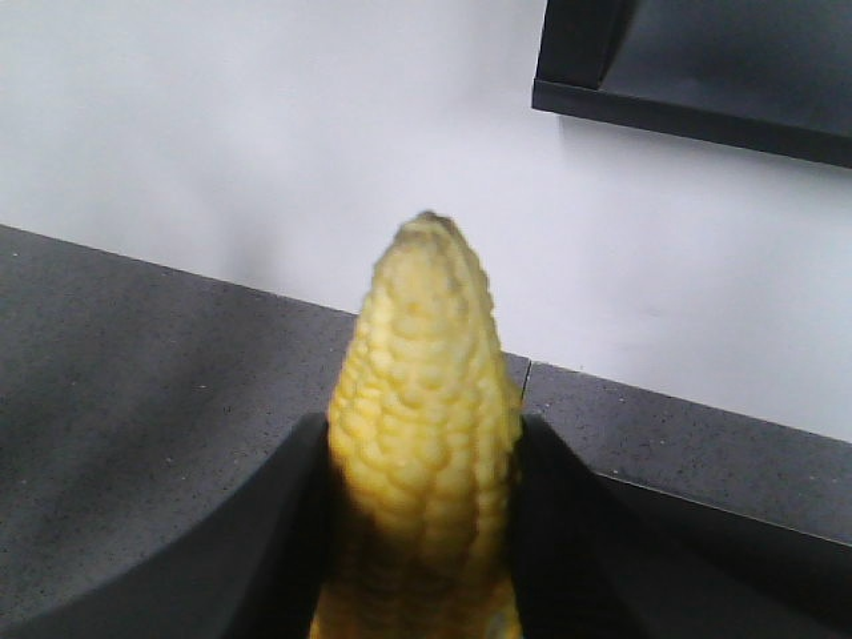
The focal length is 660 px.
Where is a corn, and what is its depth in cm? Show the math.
Pixel: (424, 409)
Edges: (329, 426), (519, 426)
Size in pixels = 519 - 329 = 190 px
Physical size ~ 3.0 cm
Depth = focal length * physical size / size in pixels = 660 * 3.0 / 190 = 10.4 cm
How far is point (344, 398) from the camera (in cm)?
10.4
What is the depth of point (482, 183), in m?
0.521
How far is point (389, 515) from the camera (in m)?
0.098
